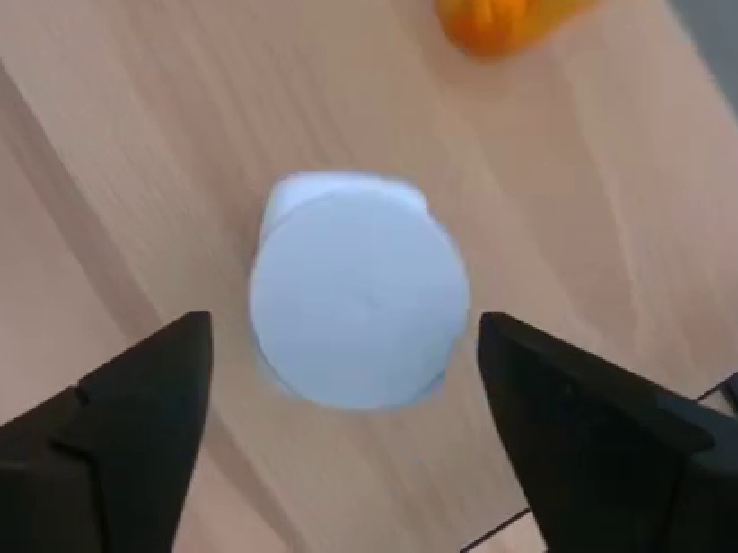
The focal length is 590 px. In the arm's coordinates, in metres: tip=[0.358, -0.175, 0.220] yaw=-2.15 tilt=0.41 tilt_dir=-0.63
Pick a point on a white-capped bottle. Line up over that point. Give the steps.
White-capped bottle: pixel (356, 288)
Where the gripper would land: (355, 334)
Offset right in the picture ≈ -0.001 m
Offset up in the picture ≈ 0.009 m
Picture right, in the arm's axes = (cos(yaw), sin(yaw)) = (cos(-2.15), sin(-2.15)) = (-0.547, -0.837)
Picture up, in the arm's axes = (-sin(yaw), cos(yaw)) = (0.837, -0.547)
Move = offset right * picture right + offset up * picture up = -0.001 * (-0.547, -0.837) + 0.009 * (0.837, -0.547) = (0.008, -0.004) m
New position = tip + move = (0.358, -0.175) + (0.008, -0.004) = (0.366, -0.179) m
Distance to move = sqrt(0.008^2 + (-0.004)^2) = 0.009 m
Lined up already (within 0.02 m)? 0.009 < 0.02, so yes
